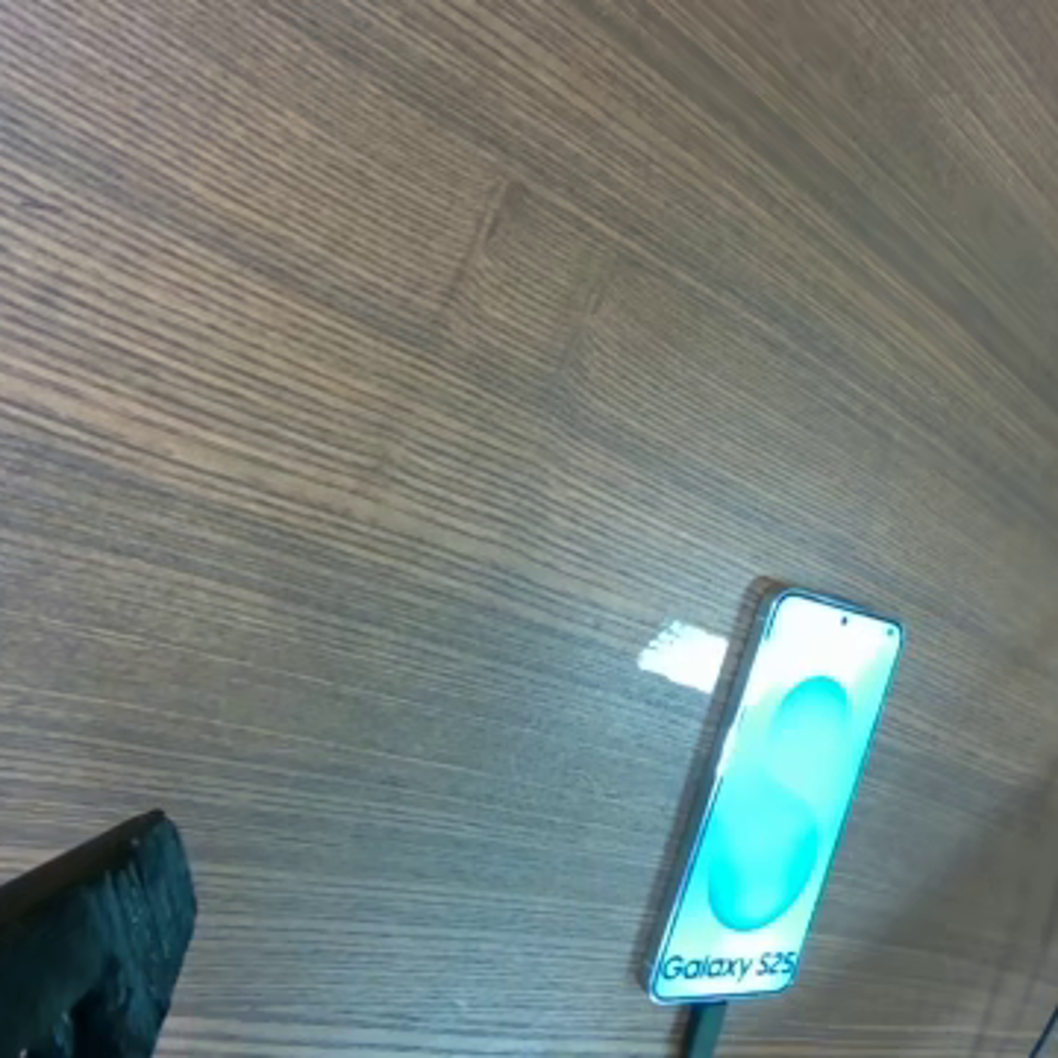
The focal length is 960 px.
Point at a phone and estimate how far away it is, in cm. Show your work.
Pixel: (818, 671)
Edges: (711, 999), (840, 599)
Span in pixels = √((840 − 711)² + (999 − 599)²) = 420 px
Real span ≈ 14.6 cm
Distance = focal length × real span ÷ span in pixels = 960 × 14.6 ÷ 420 = 33.4 cm
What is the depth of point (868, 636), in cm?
34.2
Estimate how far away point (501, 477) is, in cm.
25.5
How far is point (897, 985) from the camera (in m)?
0.41
